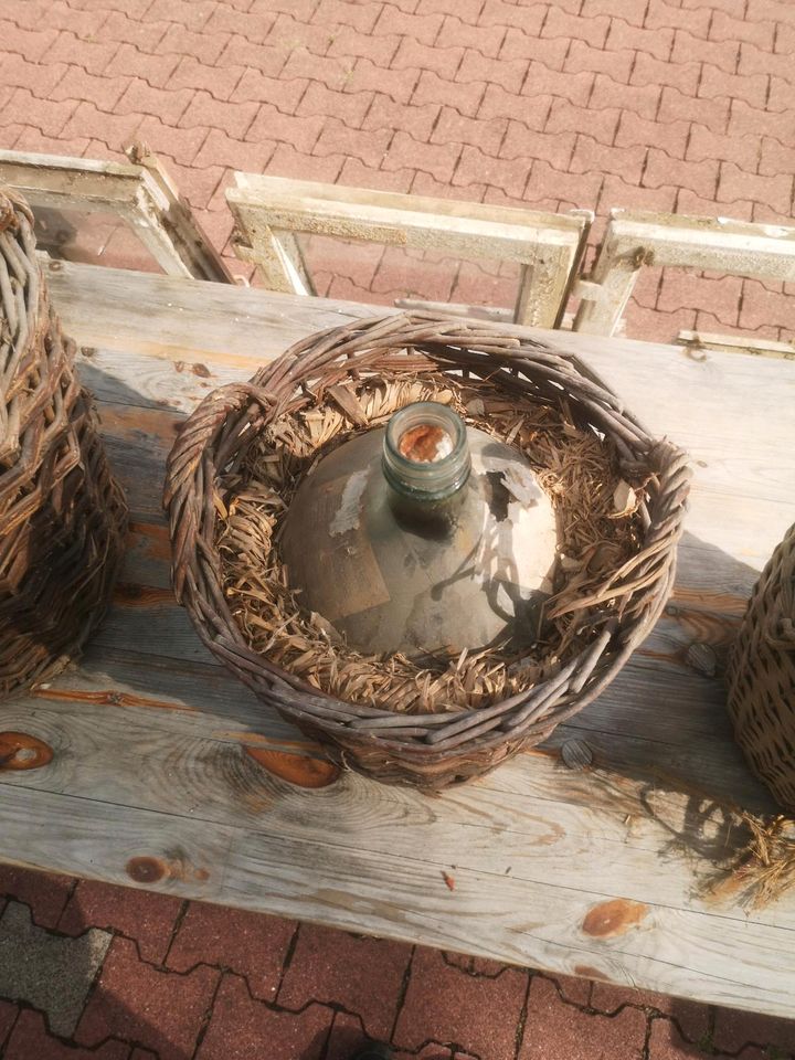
The bottle neck appears at a camera distance of 76.7 cm.
The spot at (645, 724) sits 99.6 cm from the camera.
The camera sees the spot at (346, 678) at a depth of 80.5 cm.
The range from the camera to the basket handle located at (195, 465) is 81.1 cm.
The image puts the wood knot located at (296, 767) at a depth of 99.4 cm.
The wood knot located at (296, 767) and the bottle neck located at (426, 459) sit about 39.9 cm from each other.
Along the camera's viewing axis, the spot at (526, 250) is 125.2 cm out.
